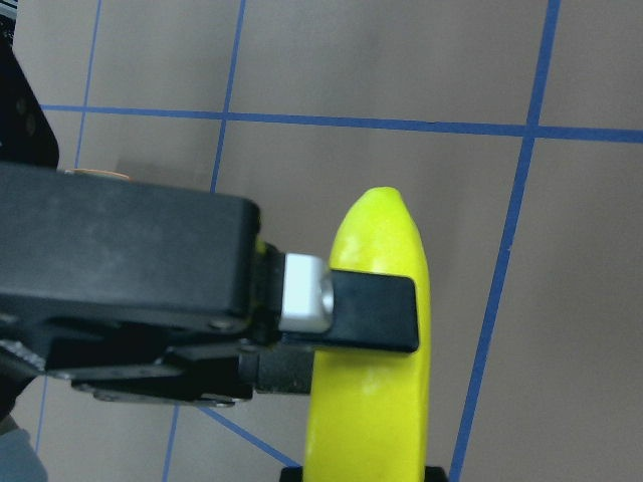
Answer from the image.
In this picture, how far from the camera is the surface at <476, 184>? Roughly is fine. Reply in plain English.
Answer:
It's 0.43 m away.
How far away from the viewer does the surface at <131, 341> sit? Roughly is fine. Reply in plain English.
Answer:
I'd estimate 0.13 m.
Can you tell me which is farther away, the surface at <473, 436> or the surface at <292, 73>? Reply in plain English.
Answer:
the surface at <292, 73>
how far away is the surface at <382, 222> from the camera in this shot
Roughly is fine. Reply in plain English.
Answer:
About 0.18 m from the camera.
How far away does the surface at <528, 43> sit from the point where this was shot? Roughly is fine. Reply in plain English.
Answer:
Its depth is about 0.41 m.
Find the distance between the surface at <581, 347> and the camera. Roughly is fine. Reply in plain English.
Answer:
It's roughly 0.37 m from the lens.
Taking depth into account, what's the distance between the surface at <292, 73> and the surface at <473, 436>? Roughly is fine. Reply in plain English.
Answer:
Approximately 0.45 m.
